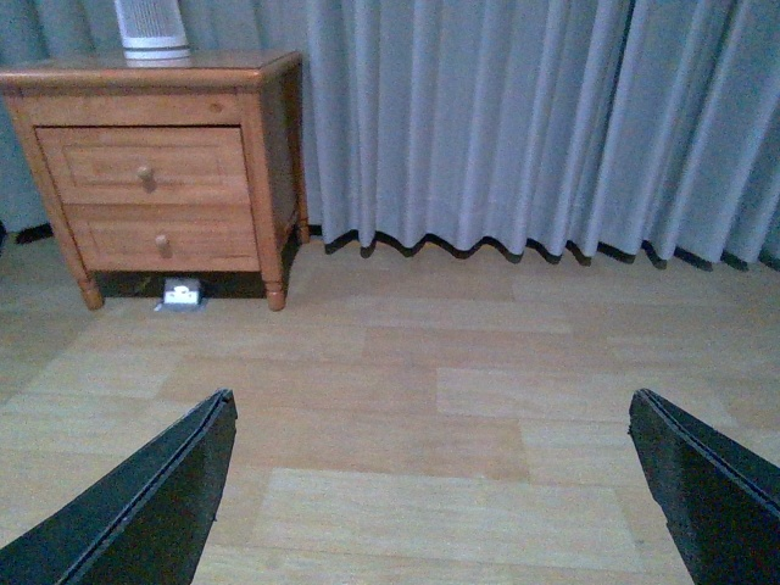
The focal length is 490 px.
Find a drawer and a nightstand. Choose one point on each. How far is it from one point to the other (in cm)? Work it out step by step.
Drawer: at (99, 165), depth ≈ 93.3 cm
Nightstand: at (166, 163), depth ≈ 92.9 cm
Difference in the image plane ≈ 13.3 cm
Depth difference = 93.3 − 92.9 = 0.4 cm
Straight-line distance = √(difference in the image plane² + depth difference²) = √(13.3² + 0.4²) = 13.3 cm
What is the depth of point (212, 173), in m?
0.94
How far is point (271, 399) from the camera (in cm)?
87.2
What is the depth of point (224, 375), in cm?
92.4
